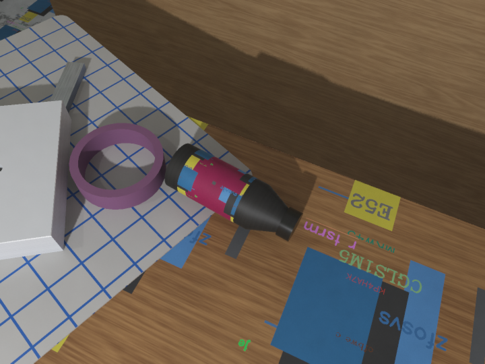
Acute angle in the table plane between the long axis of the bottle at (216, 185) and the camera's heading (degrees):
64°
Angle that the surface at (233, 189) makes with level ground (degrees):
20°
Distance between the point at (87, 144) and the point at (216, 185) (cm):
15.0 centimetres
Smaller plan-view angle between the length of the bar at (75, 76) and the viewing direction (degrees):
1°
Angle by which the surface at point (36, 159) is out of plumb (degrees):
90°
